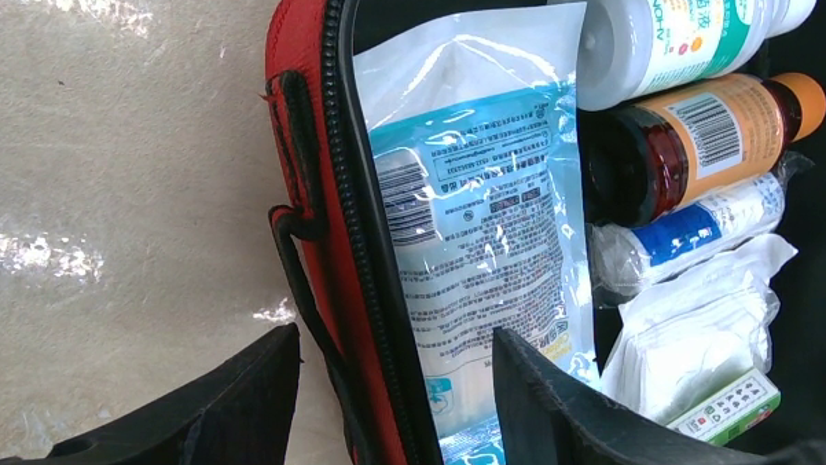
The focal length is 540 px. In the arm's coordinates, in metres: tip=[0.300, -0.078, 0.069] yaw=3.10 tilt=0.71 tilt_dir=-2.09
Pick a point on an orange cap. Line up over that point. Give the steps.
Orange cap: at (807, 91)
Where the gripper would land: (394, 336)
Error right in the image ≈ 0.179 m
Error up in the image ≈ 0.073 m
Image right, in the arm's axes = (cos(yaw), sin(yaw)) = (cos(3.10), sin(3.10)) = (-0.999, 0.042)
Image up, in the arm's axes = (-sin(yaw), cos(yaw)) = (-0.042, -0.999)
Move = error right * image right + error up * image up = 0.179 * (-0.999, 0.042) + 0.073 * (-0.042, -0.999) = (-0.182, -0.065) m
Goal = tip + move = (0.300, -0.078) + (-0.182, -0.065) = (0.118, -0.143) m
Distance to move = sqrt((-0.182)^2 + (-0.065)^2) = 0.193 m
Lined up before moving (within 0.02 m)? 0.193 >= 0.02, so no
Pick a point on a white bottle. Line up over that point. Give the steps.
White bottle: at (676, 19)
Where the gripper would land: (394, 336)
Error right in the image ≈ 0.093 m
Error up in the image ≈ 0.090 m
Image right, in the arm's axes = (cos(yaw), sin(yaw)) = (cos(3.10), sin(3.10)) = (-0.999, 0.042)
Image up, in the arm's axes = (-sin(yaw), cos(yaw)) = (-0.042, -0.999)
Move = error right * image right + error up * image up = 0.093 * (-0.999, 0.042) + 0.090 * (-0.042, -0.999) = (-0.097, -0.086) m
Goal = tip + move = (0.300, -0.078) + (-0.097, -0.086) = (0.203, -0.164) m
Distance to move = sqrt((-0.097)^2 + (-0.086)^2) = 0.130 m
Lined up before moving (within 0.02 m)? 0.130 >= 0.02, so no
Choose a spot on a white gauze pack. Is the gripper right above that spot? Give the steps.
White gauze pack: at (467, 98)
Where the gripper would land: (394, 336)
Error right in the image ≈ 0.034 m
Error up in the image ≈ 0.065 m
Image right, in the arm's axes = (cos(yaw), sin(yaw)) = (cos(3.10), sin(3.10)) = (-0.999, 0.042)
Image up, in the arm's axes = (-sin(yaw), cos(yaw)) = (-0.042, -0.999)
Move = error right * image right + error up * image up = 0.034 * (-0.999, 0.042) + 0.065 * (-0.042, -0.999) = (-0.037, -0.064) m
Goal = tip + move = (0.300, -0.078) + (-0.037, -0.064) = (0.263, -0.142) m
Distance to move = sqrt((-0.037)^2 + (-0.064)^2) = 0.074 m
Lined up (within 0.02 m)? 0.074 >= 0.02, so no
